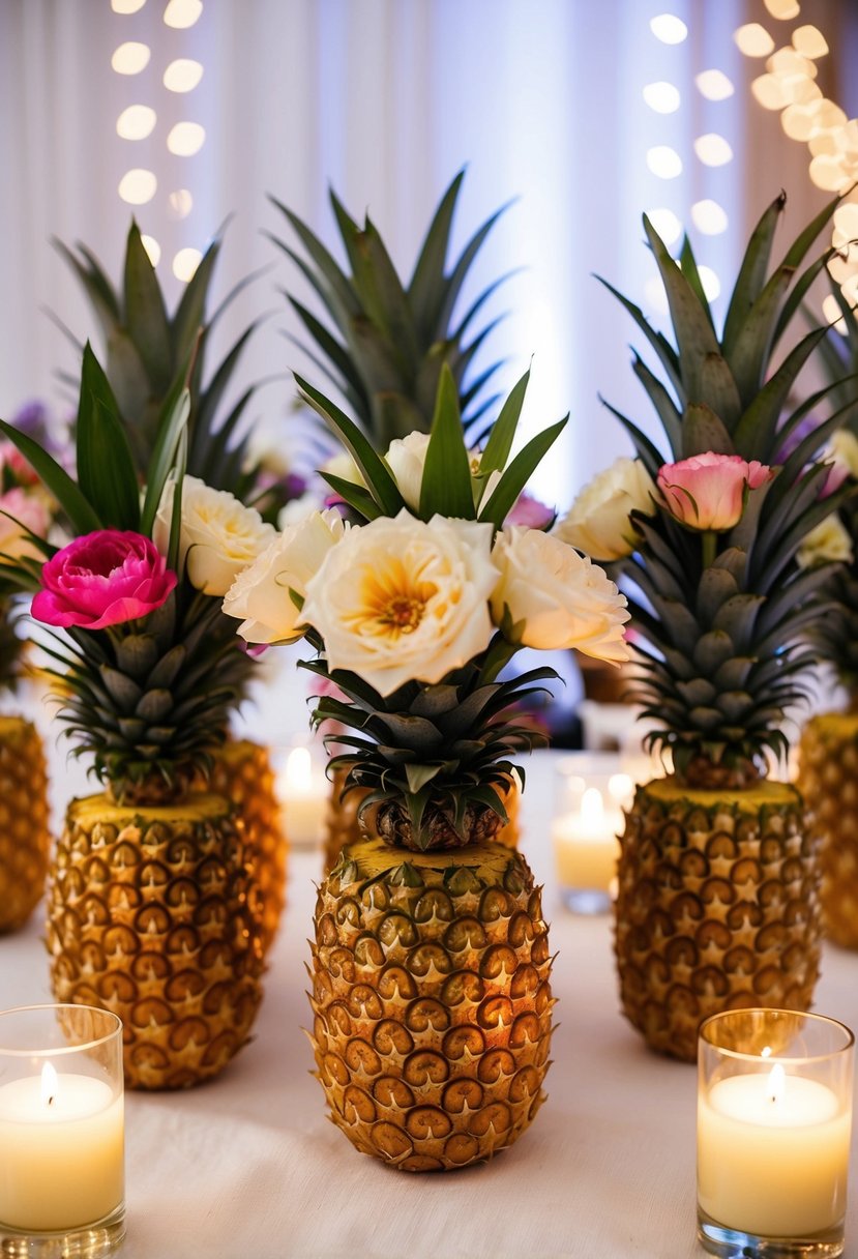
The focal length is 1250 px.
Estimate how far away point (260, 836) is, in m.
1.331
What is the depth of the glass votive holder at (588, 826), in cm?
147.2
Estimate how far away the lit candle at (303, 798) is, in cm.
166.5
